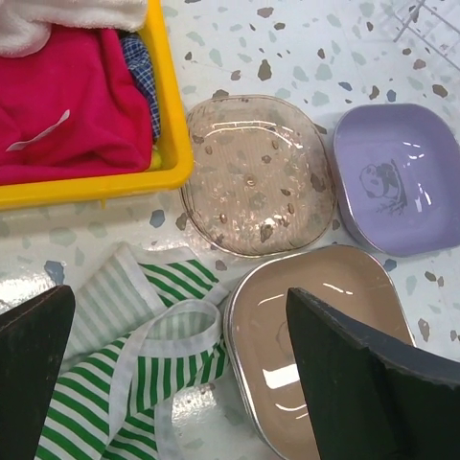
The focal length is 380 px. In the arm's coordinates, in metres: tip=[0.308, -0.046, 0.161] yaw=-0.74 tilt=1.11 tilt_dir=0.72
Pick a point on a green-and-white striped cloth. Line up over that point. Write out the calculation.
Green-and-white striped cloth: pixel (139, 350)
Spot straight below the gripper: (146, 311)
Offset right in the image ~ -0.005 m
Offset up in the image ~ -0.027 m
Image right, in the arm's axes = (cos(yaw), sin(yaw)) = (cos(-0.74), sin(-0.74)) = (0.738, -0.674)
Image up, in the arm's axes = (-sin(yaw), cos(yaw)) = (0.674, 0.738)
Move = offset right * image right + offset up * image up = -0.005 * (0.738, -0.674) + (-0.027) * (0.674, 0.738) = (-0.022, -0.017) m
Goal = tip + move = (0.308, -0.046) + (-0.022, -0.017) = (0.286, -0.063) m
Distance to move = sqrt((-0.022)**2 + (-0.017)**2) = 0.028 m
Lined up before the move (within 0.02 m)? 0.028 >= 0.02, so no
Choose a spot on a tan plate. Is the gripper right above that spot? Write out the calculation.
Tan plate: pixel (258, 192)
Spot straight below the gripper: (146, 311)
Offset right in the image ~ 0.098 m
Offset up in the image ~ 0.107 m
Image right, in the arm's axes = (cos(yaw), sin(yaw)) = (cos(-0.74), sin(-0.74)) = (0.738, -0.674)
Image up, in the arm's axes = (-sin(yaw), cos(yaw)) = (0.674, 0.738)
Move = offset right * image right + offset up * image up = 0.098 * (0.738, -0.674) + 0.107 * (0.674, 0.738) = (0.144, 0.013) m
Goal = tip + move = (0.308, -0.046) + (0.144, 0.013) = (0.452, -0.033) m
Distance to move = sqrt(0.144**2 + 0.013**2) = 0.145 m
Lined up (within 0.02 m)? 0.145 >= 0.02, so no
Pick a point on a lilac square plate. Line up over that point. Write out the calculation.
Lilac square plate: pixel (407, 198)
Spot straight below the gripper: (146, 311)
Offset right in the image ~ 0.260 m
Offset up in the image ~ 0.114 m
Image right, in the arm's axes = (cos(yaw), sin(yaw)) = (cos(-0.74), sin(-0.74)) = (0.738, -0.674)
Image up, in the arm's axes = (-sin(yaw), cos(yaw)) = (0.674, 0.738)
Move = offset right * image right + offset up * image up = 0.260 * (0.738, -0.674) + 0.114 * (0.674, 0.738) = (0.269, -0.091) m
Goal = tip + move = (0.308, -0.046) + (0.269, -0.091) = (0.577, -0.137) m
Distance to move = sqrt(0.269**2 + (-0.091)**2) = 0.284 m
Lined up before the move (within 0.02 m)? 0.284 >= 0.02, so no
